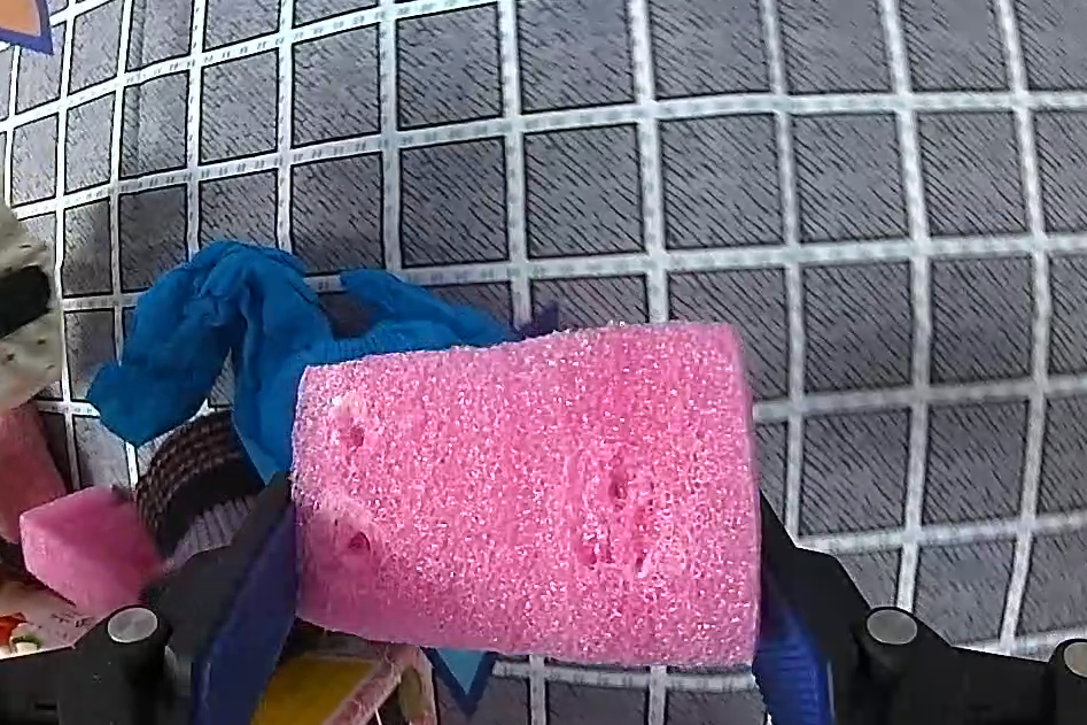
Question: Please work out how wide the pink sponge block near column 559, row 492 is.
a: 7.3 cm
b: 1.5 cm
c: 2.5 cm
d: 4.3 cm
Answer: d: 4.3 cm

Question: Depth of the pink sponge block near column 559, row 492 from the viewer?
a: 4.9 cm
b: 9.0 cm
Answer: b: 9.0 cm

Question: Camera distance of the blue cloth near column 240, row 306?
a: 18.5 cm
b: 9.6 cm
Answer: a: 18.5 cm

